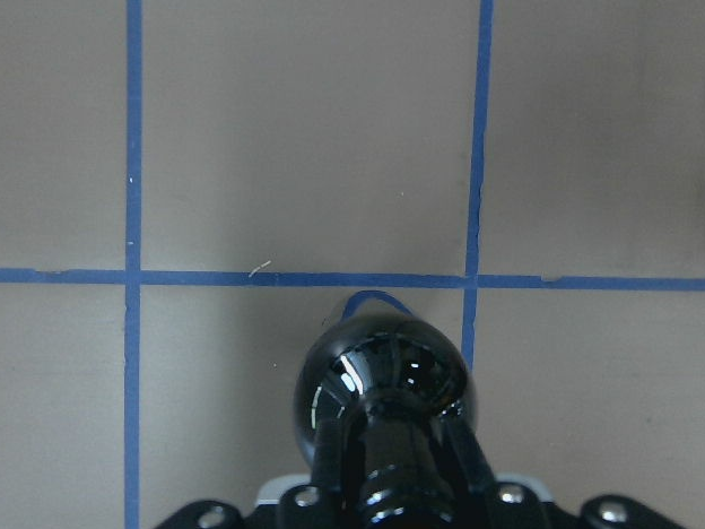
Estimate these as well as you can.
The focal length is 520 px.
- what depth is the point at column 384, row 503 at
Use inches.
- 4 in
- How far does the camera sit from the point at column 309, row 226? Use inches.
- 15 in
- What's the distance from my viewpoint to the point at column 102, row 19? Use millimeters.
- 347 mm
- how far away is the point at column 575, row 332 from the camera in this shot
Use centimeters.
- 40 cm
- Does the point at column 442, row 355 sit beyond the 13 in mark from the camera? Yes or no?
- no
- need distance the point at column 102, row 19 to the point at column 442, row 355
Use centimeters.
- 32 cm
